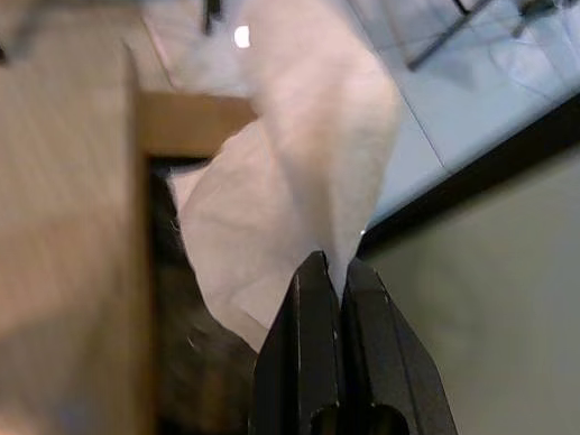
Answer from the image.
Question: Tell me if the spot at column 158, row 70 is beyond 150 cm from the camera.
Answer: No

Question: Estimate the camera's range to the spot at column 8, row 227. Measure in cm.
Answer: 73.1 cm

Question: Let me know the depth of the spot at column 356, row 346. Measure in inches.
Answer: 2.9 in

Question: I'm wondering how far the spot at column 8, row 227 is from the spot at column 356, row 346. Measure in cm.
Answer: 80.2 cm

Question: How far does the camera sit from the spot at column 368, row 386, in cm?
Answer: 6.9 cm

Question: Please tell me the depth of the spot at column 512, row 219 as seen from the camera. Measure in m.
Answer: 0.263 m

